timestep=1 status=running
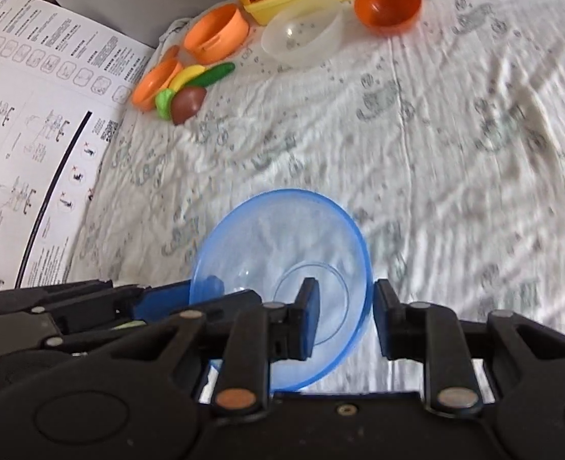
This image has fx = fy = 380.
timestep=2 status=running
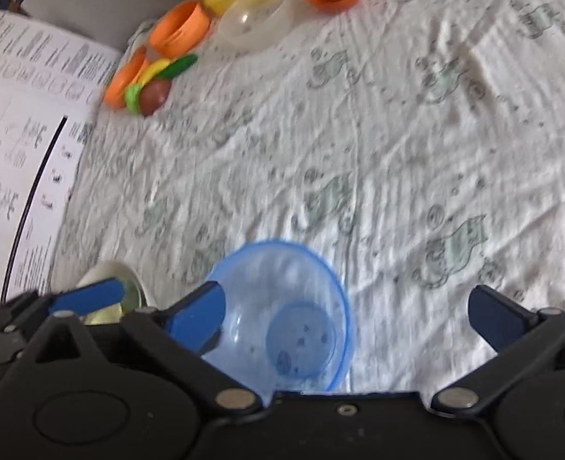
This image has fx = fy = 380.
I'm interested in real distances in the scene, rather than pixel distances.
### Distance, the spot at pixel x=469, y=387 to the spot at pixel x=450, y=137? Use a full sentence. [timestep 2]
The estimated distance from the spot at pixel x=450, y=137 to the spot at pixel x=469, y=387 is 20.6cm.

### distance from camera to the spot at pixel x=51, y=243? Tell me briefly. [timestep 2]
The spot at pixel x=51, y=243 is at a depth of 51.5cm.

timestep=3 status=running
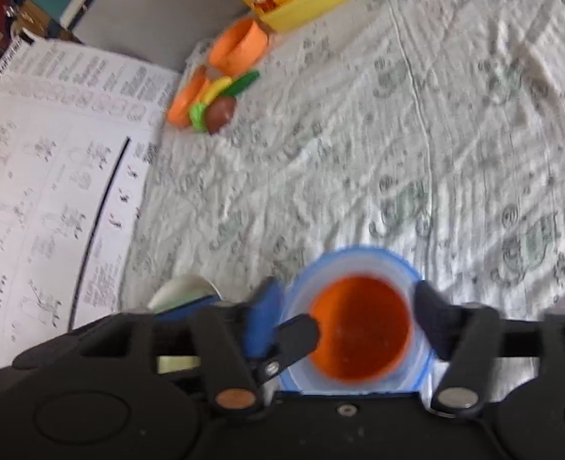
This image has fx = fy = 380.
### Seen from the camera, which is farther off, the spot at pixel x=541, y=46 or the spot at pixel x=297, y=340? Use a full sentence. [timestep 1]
Checking the spot at pixel x=541, y=46 against the spot at pixel x=297, y=340, the farther from the camera turns out to be the spot at pixel x=541, y=46.

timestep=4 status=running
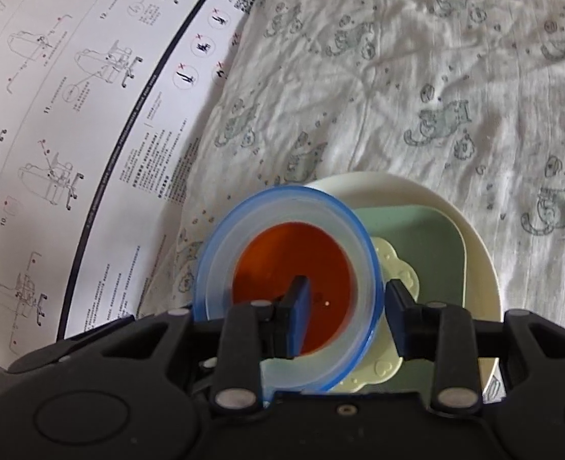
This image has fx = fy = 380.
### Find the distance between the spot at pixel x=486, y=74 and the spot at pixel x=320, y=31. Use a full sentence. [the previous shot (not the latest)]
The real-world distance between the spot at pixel x=486, y=74 and the spot at pixel x=320, y=31 is approximately 23.3cm.

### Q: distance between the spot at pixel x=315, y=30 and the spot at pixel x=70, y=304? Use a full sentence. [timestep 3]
The spot at pixel x=70, y=304 lies at a distance from the spot at pixel x=315, y=30 of about 53.7cm.

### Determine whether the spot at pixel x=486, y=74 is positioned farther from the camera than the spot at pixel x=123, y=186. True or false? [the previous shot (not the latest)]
false

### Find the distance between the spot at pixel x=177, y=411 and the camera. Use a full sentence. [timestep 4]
The camera is separated from the spot at pixel x=177, y=411 by 5.6cm.

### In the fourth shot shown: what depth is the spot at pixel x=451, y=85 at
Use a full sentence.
From where the picture was taken, the spot at pixel x=451, y=85 is about 23.4cm away.

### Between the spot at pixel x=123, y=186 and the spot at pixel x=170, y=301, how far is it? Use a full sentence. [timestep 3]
The distance of the spot at pixel x=170, y=301 from the spot at pixel x=123, y=186 is about 32.0cm.

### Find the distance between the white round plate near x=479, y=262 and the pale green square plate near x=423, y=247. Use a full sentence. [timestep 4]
Measured in 3D, the distance from the white round plate near x=479, y=262 to the pale green square plate near x=423, y=247 is 3.6cm.

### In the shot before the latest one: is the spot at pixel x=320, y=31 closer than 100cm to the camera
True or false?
true

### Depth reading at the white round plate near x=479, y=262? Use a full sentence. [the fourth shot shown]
The white round plate near x=479, y=262 is at a depth of 17.6cm.

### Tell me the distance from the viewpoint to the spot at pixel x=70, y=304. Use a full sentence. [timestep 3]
Along the camera's viewing axis, the spot at pixel x=70, y=304 is 53.3cm out.

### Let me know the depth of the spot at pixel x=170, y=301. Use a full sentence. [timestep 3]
The z-distance from the camera to the spot at pixel x=170, y=301 is 38.6cm.

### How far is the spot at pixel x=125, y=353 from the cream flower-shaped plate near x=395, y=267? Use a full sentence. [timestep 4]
The distance from the spot at pixel x=125, y=353 to the cream flower-shaped plate near x=395, y=267 is 16.5cm.

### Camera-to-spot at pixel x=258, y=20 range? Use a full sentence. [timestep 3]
Looking through the camera, the spot at pixel x=258, y=20 is about 47.5cm away.

